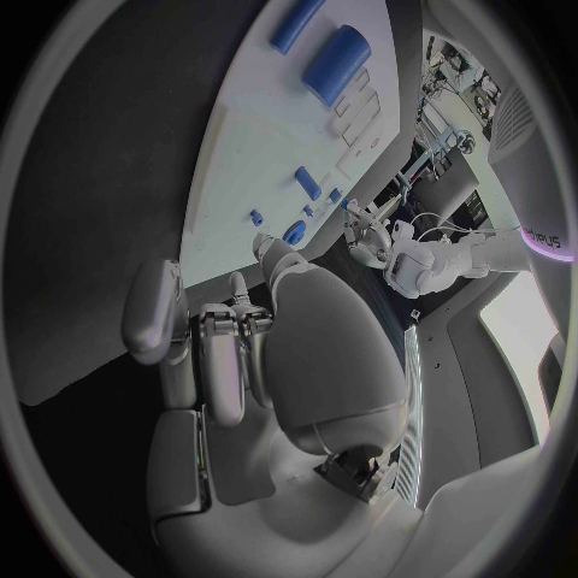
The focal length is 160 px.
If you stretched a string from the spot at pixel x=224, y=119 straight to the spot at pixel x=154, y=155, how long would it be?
0.057 meters
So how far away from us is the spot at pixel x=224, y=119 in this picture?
0.084 meters
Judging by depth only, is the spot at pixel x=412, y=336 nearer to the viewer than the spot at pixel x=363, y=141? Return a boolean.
False
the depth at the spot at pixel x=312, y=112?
0.133 meters
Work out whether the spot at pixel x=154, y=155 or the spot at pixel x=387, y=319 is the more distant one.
The spot at pixel x=387, y=319
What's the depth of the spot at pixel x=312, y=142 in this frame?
0.170 meters
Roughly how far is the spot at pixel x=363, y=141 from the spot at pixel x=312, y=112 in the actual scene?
0.142 meters
